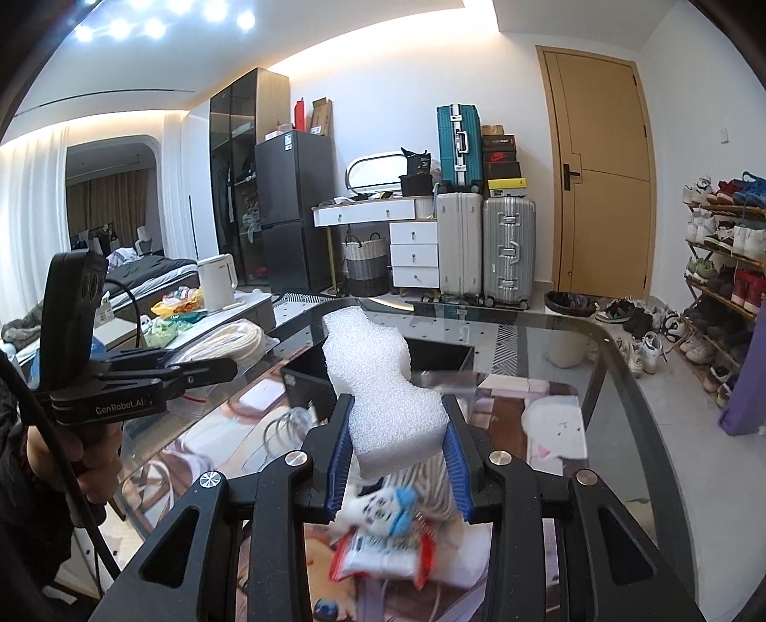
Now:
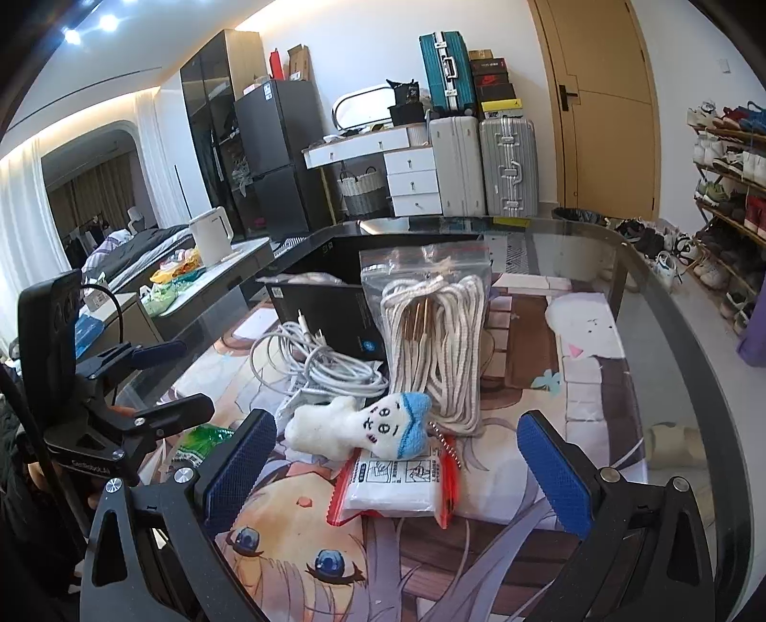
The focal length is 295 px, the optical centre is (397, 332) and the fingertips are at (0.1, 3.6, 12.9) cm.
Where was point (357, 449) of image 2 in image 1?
[355, 526]
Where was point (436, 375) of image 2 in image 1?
[422, 475]
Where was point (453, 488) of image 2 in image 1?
[429, 560]
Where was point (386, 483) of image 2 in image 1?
[378, 553]
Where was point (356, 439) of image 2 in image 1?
[356, 520]
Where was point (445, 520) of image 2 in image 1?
[421, 583]
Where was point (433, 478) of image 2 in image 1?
[415, 551]
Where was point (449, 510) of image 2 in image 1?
[425, 576]
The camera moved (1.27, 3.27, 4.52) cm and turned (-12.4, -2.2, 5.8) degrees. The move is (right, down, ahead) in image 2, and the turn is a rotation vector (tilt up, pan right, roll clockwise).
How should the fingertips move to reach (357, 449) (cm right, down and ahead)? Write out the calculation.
Same point in image 1: (355, 526)
Lens distortion: noticeable, but triangulation still works here
Without the rotation = (355, 526) rotated by (12.4, 2.2, -5.8) degrees = (385, 447)
Disparity in x = 385 - 357 = 28 px
Pixels from centre = 385 - 397 = -12 px
Depth = (focal length * move right - pixels from centre * move ahead) / disparity = (295 * 1.27 - (-12) * 4.52) / 28 = (374.65 - (-54.24)) / 28 = 428.89 / 28 = 15.3 cm
Right of the camera: about -2.2 cm
Down from the camera: about 6.5 cm
Offset = (right, down, depth) - fingertips = (-2.2, 6.5, 15.3) - (0.1, 3.6, 12.9) = (-2.3, 2.9, 2.4) cm
If I closed now, would that point be between the fingertips? no
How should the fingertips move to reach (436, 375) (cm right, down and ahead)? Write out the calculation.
Same point in image 1: (422, 475)
Lens distortion: too large to triangulate
Depth: about 17.3 cm
Right of the camera = (x - centre x) * depth / focal length = (436 - 397) * 17.3 / 295 = 2.3 cm
Down from the camera = (y - centre y) * depth / focal length = (375 - 332) * 17.3 / 295 = 2.5 cm
Offset = (right, down, depth) - fingertips = (2.3, 2.5, 17.3) - (0.1, 3.6, 12.9) = (2.2, -1.1, 4.4) cm
If I closed now, would that point be between the fingertips? no
